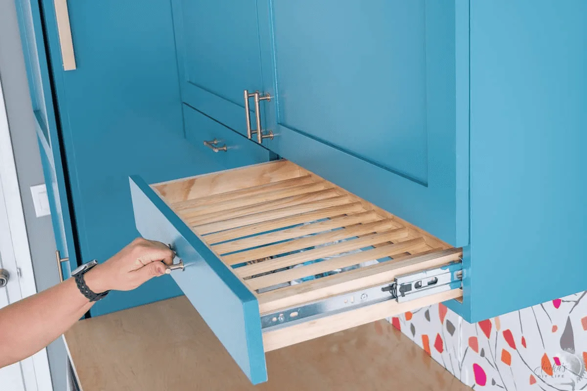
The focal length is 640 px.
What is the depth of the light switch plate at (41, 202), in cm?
218.4
